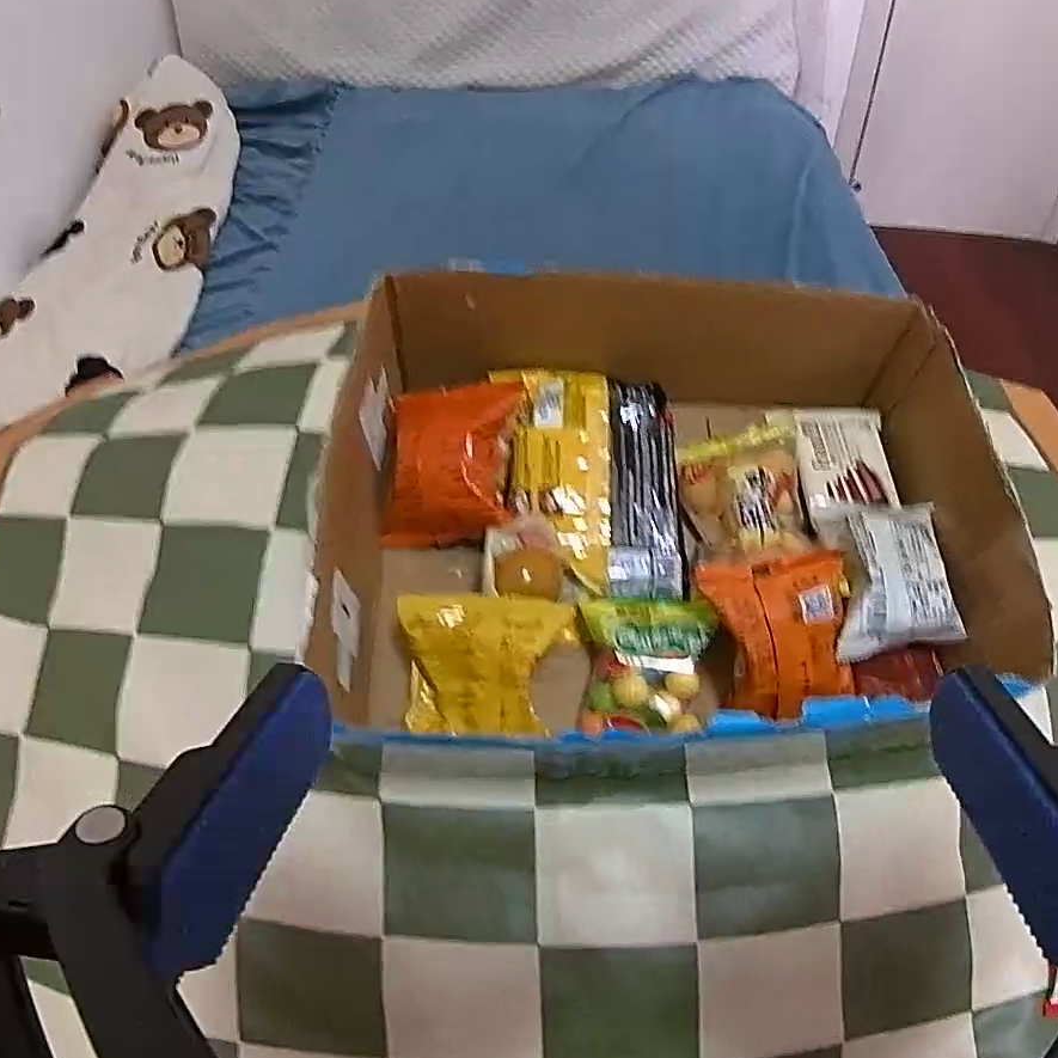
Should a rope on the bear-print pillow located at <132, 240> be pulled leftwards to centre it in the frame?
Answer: no
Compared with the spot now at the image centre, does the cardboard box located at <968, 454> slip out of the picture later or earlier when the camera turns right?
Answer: later
